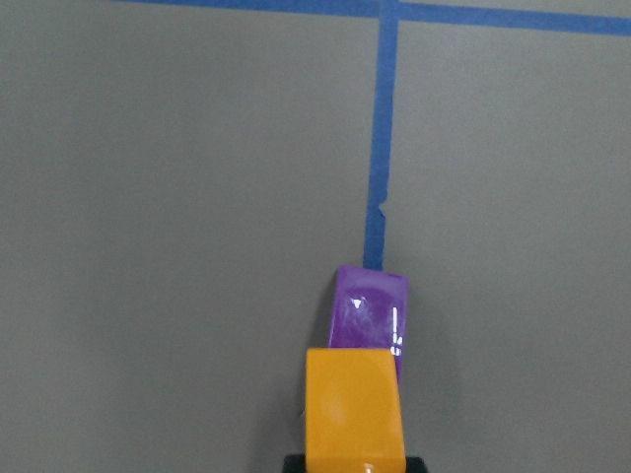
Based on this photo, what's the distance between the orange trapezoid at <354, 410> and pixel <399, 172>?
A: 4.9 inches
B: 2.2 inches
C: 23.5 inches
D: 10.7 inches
A
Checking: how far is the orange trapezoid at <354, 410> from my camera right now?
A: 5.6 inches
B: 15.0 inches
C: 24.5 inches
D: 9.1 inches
A
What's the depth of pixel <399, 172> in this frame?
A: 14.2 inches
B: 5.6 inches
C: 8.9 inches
C
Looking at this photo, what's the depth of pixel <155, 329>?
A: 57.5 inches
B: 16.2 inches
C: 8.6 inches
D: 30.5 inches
C
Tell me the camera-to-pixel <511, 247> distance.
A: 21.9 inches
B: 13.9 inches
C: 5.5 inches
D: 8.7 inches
D
